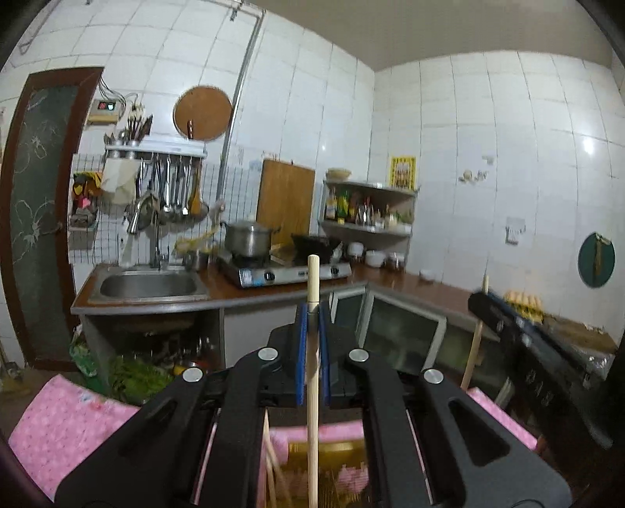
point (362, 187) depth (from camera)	178.7 cm
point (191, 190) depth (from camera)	118.4 cm
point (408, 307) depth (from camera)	122.0 cm
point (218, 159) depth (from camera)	127.6 cm
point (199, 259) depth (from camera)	120.2 cm
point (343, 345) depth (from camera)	8.8 cm
